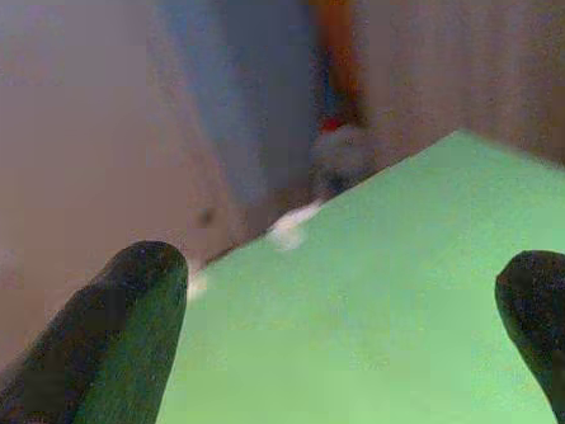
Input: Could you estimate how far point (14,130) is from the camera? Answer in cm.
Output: 89.4 cm
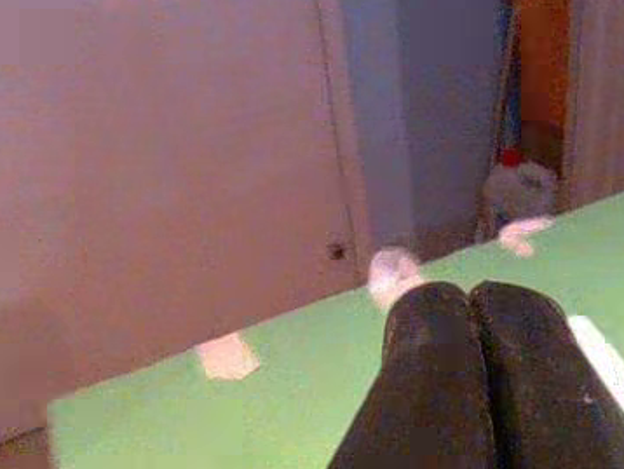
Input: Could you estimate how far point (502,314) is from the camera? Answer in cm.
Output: 8.3 cm
